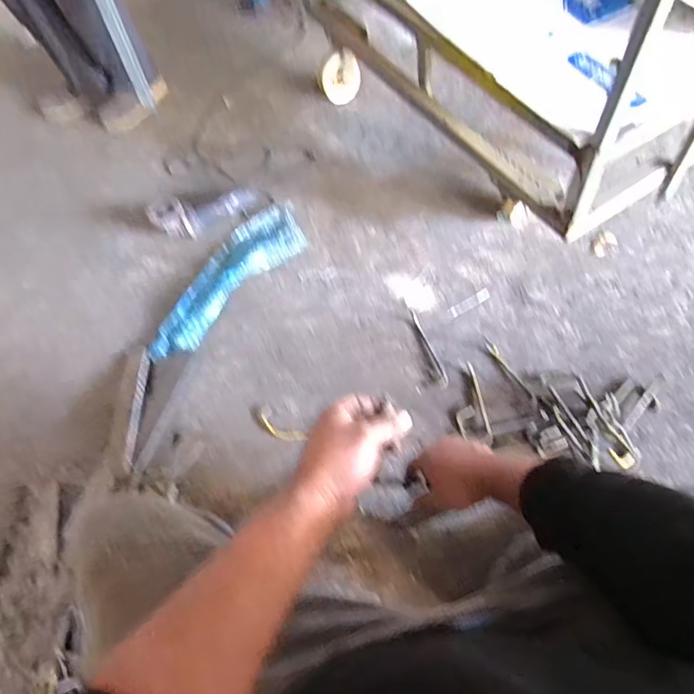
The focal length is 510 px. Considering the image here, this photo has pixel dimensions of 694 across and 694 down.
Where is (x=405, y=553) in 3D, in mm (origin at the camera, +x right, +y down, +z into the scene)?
(118, 404, 988)

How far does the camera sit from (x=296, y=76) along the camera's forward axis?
1811 millimetres

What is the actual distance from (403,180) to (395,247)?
0.861 ft

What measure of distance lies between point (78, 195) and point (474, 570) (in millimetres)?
1495

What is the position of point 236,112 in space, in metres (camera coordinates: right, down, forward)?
(-0.355, -0.767, 1.747)

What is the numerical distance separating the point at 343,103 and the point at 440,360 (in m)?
1.005

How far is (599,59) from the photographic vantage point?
3.508 feet

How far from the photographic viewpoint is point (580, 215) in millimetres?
1070

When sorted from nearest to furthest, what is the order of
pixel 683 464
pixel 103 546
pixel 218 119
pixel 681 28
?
1. pixel 103 546
2. pixel 683 464
3. pixel 681 28
4. pixel 218 119

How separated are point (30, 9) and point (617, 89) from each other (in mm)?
1601

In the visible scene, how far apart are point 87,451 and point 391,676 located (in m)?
1.008

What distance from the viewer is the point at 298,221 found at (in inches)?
56.67

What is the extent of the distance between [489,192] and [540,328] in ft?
1.551

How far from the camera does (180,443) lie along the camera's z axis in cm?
114.8

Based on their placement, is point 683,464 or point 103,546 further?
point 683,464

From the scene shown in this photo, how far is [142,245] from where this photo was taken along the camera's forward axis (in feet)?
4.804

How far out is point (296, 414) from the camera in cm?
116.6

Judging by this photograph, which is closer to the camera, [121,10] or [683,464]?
[683,464]

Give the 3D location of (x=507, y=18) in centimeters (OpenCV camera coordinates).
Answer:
(38.5, -77.7, 120.5)

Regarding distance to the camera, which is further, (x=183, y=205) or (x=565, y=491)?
(x=183, y=205)

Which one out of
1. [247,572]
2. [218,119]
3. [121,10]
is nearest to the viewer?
[247,572]

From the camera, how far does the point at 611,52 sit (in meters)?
1.040

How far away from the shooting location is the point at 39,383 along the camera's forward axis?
4.209 ft
